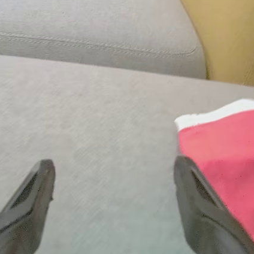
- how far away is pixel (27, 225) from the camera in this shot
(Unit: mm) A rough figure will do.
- Roughly 83 millimeters
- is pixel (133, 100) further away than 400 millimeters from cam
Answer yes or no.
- No
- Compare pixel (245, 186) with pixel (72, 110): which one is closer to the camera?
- Pixel (245, 186)
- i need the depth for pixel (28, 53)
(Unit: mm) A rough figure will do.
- Roughly 473 millimeters
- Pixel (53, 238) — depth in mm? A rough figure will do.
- Roughly 155 millimeters
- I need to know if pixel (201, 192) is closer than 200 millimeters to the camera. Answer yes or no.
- Yes
